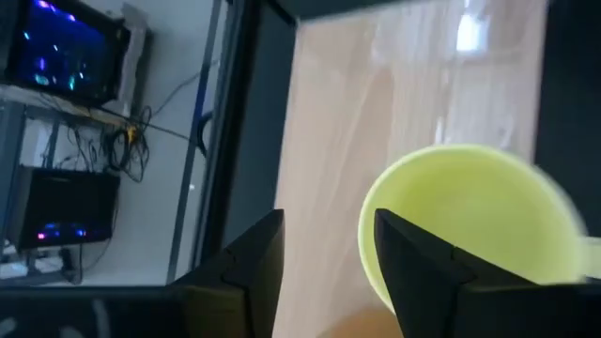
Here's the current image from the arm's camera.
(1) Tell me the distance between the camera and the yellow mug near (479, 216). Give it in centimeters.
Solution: approximately 21.1 centimeters
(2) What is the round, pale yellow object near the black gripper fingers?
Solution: It appears to be a cup or mug, open at the top.
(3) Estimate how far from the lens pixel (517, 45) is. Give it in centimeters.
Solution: approximately 21.2 centimeters
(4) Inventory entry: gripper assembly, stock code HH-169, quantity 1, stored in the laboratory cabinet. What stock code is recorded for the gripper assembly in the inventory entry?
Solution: The recorded stock code is HH-169.
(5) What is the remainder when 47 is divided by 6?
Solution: The remainder is 5.
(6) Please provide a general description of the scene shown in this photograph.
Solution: The photograph shows black gripper fingers at a pale yellow cup-like vessel over a light wood-grain surface. At the left, dark screen-like devices with colored lights stand near a pale wall, with loose black cables hanging between them. The view is tilted and somewhat blurred.
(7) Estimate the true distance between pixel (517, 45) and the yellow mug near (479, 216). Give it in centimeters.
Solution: approximately 12.4 centimeters
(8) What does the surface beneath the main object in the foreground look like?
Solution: It is a light brown surface with a wood-grain appearance.
